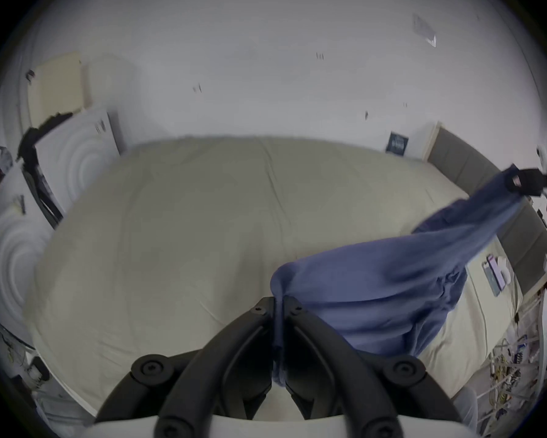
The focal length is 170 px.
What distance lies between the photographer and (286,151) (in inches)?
29.27

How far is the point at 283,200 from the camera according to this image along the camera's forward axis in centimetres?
47.2

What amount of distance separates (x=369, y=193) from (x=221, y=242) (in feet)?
1.597

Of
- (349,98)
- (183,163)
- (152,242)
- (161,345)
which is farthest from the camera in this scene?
(349,98)

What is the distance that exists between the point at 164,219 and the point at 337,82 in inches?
39.85

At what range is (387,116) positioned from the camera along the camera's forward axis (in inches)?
31.96

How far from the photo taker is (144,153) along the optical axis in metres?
0.749

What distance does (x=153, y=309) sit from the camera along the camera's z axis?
24.2 centimetres

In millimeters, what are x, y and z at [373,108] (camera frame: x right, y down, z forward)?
(590, -665, 791)

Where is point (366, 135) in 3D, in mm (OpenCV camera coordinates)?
(576, -528, 912)

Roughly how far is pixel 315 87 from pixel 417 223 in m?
0.812

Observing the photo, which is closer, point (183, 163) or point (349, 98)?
point (183, 163)

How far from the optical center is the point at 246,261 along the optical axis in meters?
0.332

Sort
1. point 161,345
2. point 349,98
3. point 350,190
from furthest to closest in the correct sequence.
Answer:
point 349,98 → point 350,190 → point 161,345

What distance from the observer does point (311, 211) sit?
1.457 feet

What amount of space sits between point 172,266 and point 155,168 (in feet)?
1.680

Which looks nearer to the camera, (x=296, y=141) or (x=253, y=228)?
(x=253, y=228)

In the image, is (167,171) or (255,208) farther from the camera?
(167,171)

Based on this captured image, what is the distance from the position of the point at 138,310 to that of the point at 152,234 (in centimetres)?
19.3

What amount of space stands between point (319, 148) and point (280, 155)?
0.776ft

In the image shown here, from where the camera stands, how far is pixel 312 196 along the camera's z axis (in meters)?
0.493

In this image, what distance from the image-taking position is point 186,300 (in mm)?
265

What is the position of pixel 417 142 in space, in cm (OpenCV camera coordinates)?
(103.9, -56.7, 89.3)
